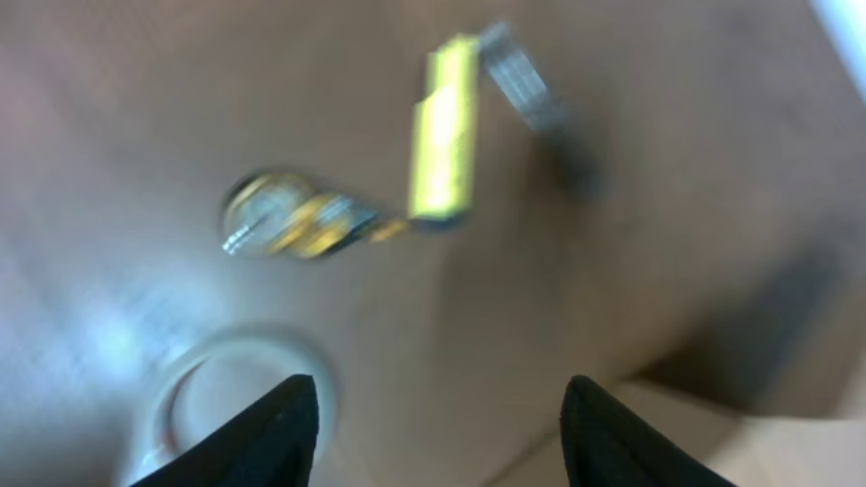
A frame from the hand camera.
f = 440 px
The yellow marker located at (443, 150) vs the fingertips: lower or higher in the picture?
higher
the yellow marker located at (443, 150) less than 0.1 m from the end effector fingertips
no
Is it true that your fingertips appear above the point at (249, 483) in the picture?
yes
